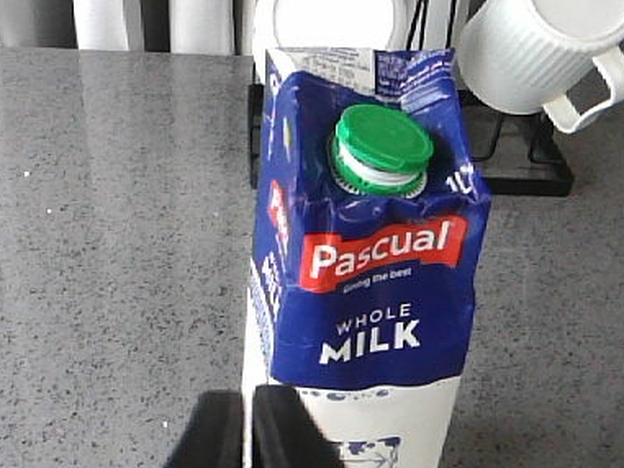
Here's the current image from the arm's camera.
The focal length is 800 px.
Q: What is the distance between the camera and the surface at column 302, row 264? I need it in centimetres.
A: Approximately 24 cm.
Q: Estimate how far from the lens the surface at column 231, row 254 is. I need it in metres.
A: Approximately 0.50 m.
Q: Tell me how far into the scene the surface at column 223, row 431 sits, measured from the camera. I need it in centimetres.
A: Approximately 10 cm.
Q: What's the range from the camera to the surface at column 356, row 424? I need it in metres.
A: Approximately 0.29 m.
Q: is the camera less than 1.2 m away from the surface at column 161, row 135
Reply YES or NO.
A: YES.
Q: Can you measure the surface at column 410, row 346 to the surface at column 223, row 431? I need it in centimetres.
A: Approximately 18 cm.
